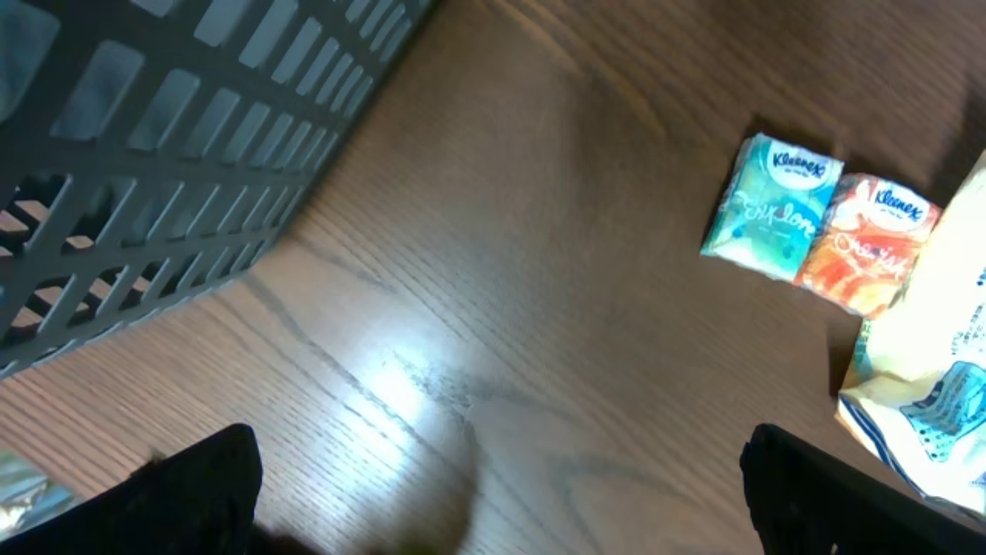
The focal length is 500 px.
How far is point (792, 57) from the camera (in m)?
0.30
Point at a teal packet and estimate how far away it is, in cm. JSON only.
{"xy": [786, 178], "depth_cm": 28.1}
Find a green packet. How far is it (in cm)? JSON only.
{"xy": [36, 500], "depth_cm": 35.5}
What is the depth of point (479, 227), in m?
0.32
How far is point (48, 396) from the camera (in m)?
0.35
